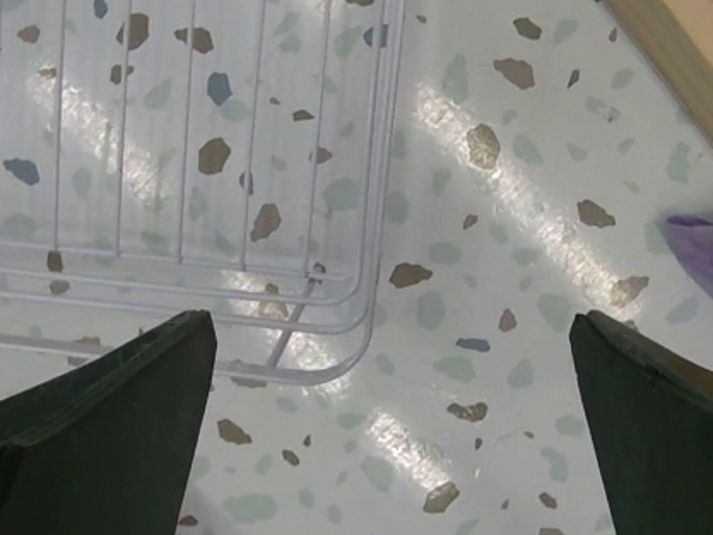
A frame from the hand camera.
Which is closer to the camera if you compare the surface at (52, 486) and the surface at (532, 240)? surface at (52, 486)
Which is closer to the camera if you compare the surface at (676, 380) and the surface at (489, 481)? surface at (676, 380)
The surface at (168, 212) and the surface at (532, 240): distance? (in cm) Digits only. 17.8
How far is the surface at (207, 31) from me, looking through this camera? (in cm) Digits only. 32.2
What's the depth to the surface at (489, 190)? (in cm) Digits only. 31.8
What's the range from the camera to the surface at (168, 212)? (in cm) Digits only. 33.6
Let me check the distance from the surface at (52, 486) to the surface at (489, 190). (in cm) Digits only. 26.2
